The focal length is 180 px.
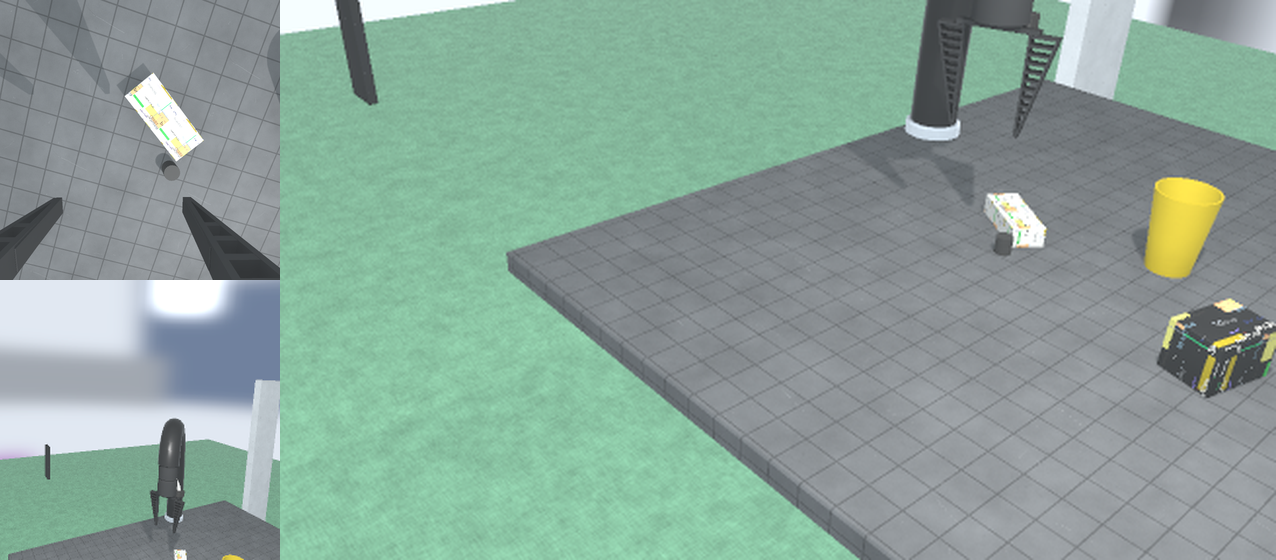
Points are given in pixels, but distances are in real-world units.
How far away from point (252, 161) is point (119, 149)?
0.195 meters

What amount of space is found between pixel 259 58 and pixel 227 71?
0.045m

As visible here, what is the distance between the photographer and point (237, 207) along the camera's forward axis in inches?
10.92

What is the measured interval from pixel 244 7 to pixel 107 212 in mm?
336

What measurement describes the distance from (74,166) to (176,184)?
150mm

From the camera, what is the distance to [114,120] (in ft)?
0.825

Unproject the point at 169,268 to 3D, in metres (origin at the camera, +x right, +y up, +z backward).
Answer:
(0.048, -0.206, -0.291)

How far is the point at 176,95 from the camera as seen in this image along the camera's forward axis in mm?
248

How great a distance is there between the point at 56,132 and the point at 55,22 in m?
0.140

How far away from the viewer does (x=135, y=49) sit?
0.237m

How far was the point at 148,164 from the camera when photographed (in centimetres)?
26.3

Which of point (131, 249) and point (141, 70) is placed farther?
point (131, 249)

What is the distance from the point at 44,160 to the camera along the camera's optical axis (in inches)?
10.13

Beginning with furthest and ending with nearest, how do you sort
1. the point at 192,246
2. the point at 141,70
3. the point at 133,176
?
the point at 192,246 > the point at 133,176 > the point at 141,70

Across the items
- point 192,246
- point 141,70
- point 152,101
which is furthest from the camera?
point 192,246

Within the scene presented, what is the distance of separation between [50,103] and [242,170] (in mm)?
288

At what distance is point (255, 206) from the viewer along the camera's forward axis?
0.912 feet

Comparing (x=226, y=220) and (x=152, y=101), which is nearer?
(x=152, y=101)

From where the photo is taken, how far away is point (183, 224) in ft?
0.917

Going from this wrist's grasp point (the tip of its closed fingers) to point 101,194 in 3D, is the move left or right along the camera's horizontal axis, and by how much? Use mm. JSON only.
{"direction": "left", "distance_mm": 45}

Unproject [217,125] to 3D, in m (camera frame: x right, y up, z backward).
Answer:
(0.109, 0.020, -0.256)

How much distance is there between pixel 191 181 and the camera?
0.881 feet

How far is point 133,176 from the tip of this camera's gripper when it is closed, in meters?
0.149

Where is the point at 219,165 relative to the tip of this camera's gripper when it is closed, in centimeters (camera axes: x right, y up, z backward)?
(12.7, 0.4, -15.0)

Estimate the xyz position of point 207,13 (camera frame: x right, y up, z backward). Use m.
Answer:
(0.086, 0.162, -0.233)

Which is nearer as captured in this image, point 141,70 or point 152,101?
point 152,101

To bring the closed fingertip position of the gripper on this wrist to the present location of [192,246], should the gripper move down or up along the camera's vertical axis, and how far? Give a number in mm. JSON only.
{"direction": "down", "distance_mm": 125}
